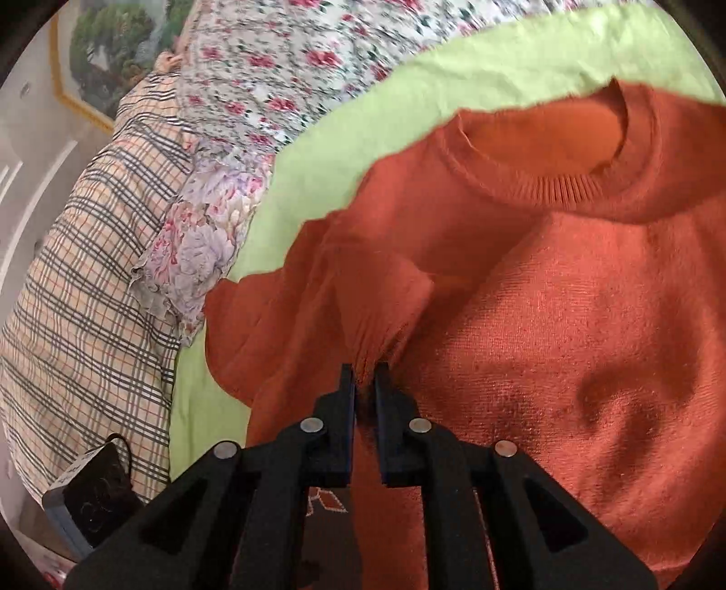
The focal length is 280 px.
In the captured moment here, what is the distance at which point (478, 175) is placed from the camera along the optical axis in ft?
0.48

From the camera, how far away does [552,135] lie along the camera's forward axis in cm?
12.3

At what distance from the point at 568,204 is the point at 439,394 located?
124 mm

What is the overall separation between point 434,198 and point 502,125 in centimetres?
7.7

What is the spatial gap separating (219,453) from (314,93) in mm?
442

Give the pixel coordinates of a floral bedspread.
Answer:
(272, 54)

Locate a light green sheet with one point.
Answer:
(408, 78)

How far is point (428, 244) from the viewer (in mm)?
157

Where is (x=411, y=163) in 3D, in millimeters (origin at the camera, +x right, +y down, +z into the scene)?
(38, -99, 183)

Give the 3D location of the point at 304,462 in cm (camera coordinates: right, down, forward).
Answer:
(-1.4, 4.3, 6.4)

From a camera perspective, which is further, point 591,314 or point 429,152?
point 429,152

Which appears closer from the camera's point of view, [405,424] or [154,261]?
[405,424]

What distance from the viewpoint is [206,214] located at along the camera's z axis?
0.48 meters

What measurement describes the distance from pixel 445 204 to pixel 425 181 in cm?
2.5

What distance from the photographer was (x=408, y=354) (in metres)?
0.12

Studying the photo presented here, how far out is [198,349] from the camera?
0.47m

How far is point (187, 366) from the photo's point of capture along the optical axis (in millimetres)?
473

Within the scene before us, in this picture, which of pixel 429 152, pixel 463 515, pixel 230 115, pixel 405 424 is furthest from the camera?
pixel 230 115

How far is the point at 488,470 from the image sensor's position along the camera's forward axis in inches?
2.37
